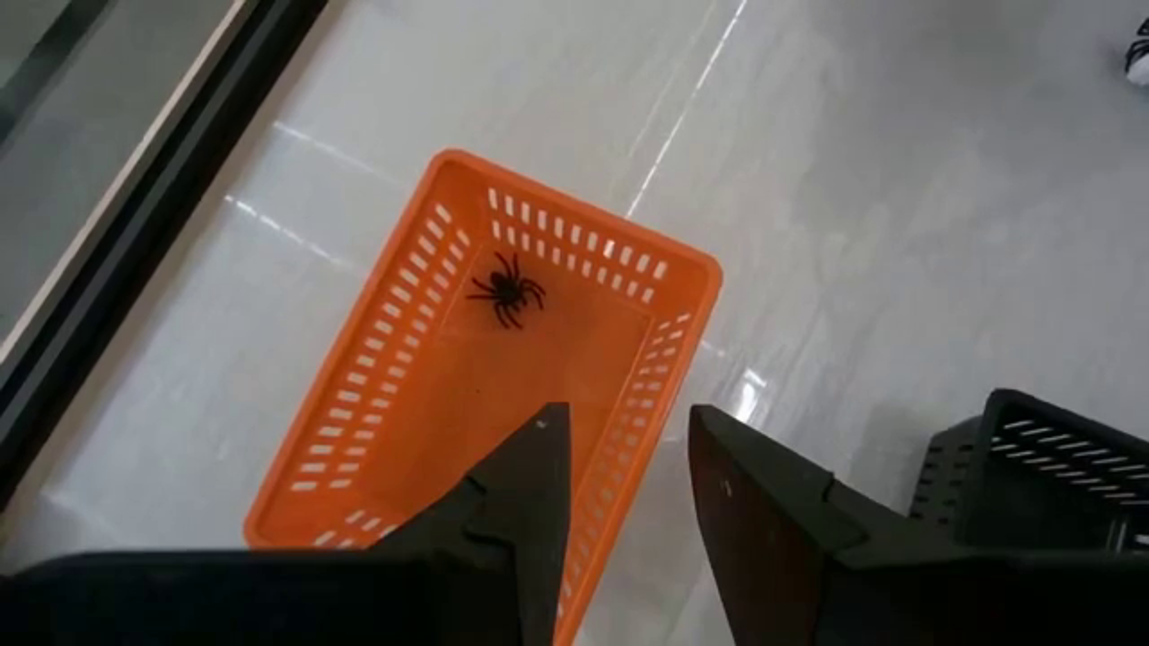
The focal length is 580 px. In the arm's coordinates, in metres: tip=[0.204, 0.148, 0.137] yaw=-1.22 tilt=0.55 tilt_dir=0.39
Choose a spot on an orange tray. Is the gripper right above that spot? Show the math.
Orange tray: at (437, 377)
Spot straight below the gripper: (615, 440)
Offset right in the image ≈ -0.075 m
Offset up in the image ≈ 0.027 m
Image right, in the arm's axes = (cos(yaw), sin(yaw)) = (cos(-1.22), sin(-1.22)) = (0.344, -0.939)
Image up, in the arm's axes = (-sin(yaw), cos(yaw)) = (0.939, 0.344)
Move = offset right × image right + offset up × image up = -0.075 × (0.344, -0.939) + 0.027 × (0.939, 0.344) = (0.000, 0.080) m
New position = tip + move = (0.204, 0.148) + (0.000, 0.080) = (0.204, 0.228) m
Length of the move = √(0.000² + 0.080²) = 0.080 m
Lined up (within 0.02 m)? 0.080 ≥ 0.02, so no
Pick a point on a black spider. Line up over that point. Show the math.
Black spider: at (508, 288)
Spot straight below the gripper: (615, 440)
Offset right in the image ≈ -0.045 m
Offset up in the image ≈ 0.066 m
Image right, in the arm's axes = (cos(yaw), sin(yaw)) = (cos(-1.22), sin(-1.22)) = (0.344, -0.939)
Image up, in the arm's axes = (-sin(yaw), cos(yaw)) = (0.939, 0.344)
Move = offset right × image right + offset up × image up = -0.045 × (0.344, -0.939) + 0.066 × (0.939, 0.344) = (0.046, 0.065) m
New position = tip + move = (0.204, 0.148) + (0.046, 0.065) = (0.250, 0.213) m
Length of the move = √(0.046² + 0.065²) = 0.080 m
Lined up before moving (within 0.02 m)? 0.080 ≥ 0.02, so no
